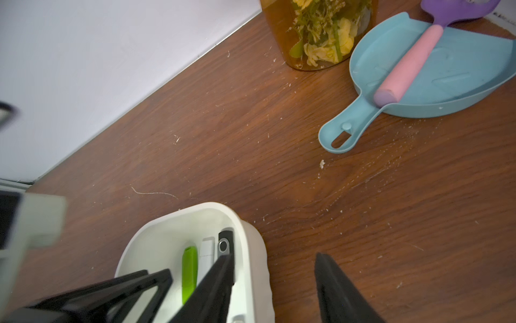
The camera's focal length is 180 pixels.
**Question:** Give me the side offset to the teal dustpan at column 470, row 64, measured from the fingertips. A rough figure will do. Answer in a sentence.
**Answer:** The side-to-side move that centers the gripper on the teal dustpan at column 470, row 64 is 8 in to the right.

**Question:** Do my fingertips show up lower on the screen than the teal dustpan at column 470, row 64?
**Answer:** Yes.

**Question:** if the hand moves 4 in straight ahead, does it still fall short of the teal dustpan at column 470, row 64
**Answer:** Yes

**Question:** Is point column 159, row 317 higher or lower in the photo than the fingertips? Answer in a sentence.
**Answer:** In the photo, point column 159, row 317 appears lower than the fingertips.

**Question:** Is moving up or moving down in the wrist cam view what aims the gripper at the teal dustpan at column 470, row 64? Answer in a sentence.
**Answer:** In the wrist camera frame, the gripper points at the teal dustpan at column 470, row 64 by going up.

